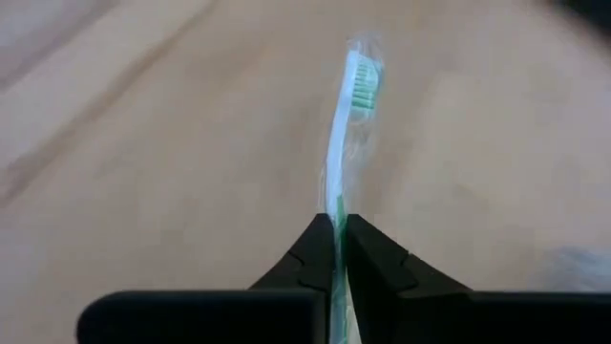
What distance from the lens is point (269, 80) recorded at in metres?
0.213

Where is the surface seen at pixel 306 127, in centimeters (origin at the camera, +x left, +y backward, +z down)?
(0.0, -20.8, -3.1)

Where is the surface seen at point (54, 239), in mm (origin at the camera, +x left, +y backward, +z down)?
(126, -152, 33)

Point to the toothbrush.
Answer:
(343, 124)

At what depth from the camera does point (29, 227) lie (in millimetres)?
151

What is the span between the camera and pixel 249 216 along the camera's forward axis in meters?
0.180

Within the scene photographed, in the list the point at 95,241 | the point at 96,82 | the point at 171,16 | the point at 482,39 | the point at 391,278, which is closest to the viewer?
the point at 391,278

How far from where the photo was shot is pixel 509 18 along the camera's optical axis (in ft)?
1.002

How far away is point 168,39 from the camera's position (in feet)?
0.664

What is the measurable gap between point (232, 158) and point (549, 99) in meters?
0.291

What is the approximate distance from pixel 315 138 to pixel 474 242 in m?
0.132

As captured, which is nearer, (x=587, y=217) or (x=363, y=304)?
(x=363, y=304)

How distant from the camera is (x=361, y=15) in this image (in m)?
0.255

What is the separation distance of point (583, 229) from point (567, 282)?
0.163ft

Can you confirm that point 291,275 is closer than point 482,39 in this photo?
Yes

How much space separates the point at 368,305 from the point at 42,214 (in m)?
0.170

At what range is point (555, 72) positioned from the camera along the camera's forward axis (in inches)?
11.69

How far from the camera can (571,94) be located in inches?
11.52
